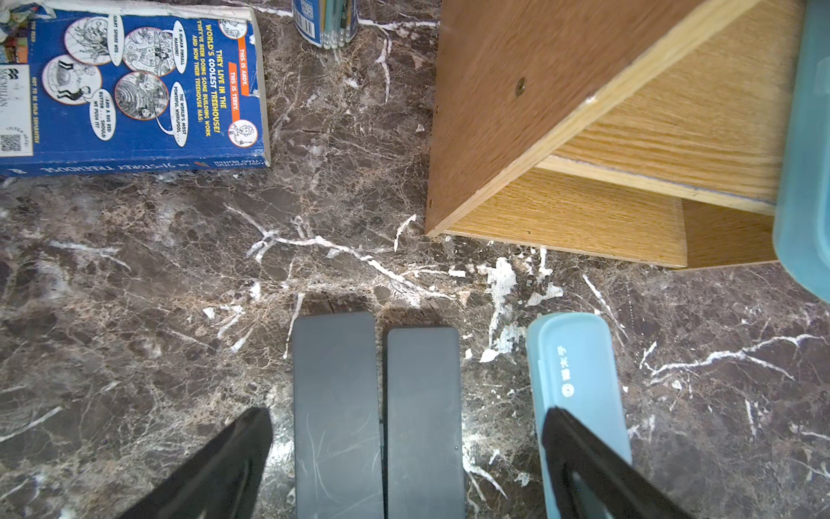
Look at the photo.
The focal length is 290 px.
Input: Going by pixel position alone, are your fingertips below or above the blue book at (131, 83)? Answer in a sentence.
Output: In the 2D image, the fingertips are below the blue book at (131, 83).
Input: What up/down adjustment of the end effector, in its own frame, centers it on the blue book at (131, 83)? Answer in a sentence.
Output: You'd move 10.1cm up.
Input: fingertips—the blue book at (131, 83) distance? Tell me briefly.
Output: Estimated at 32.1cm.
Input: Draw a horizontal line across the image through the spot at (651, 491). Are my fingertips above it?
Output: Yes.
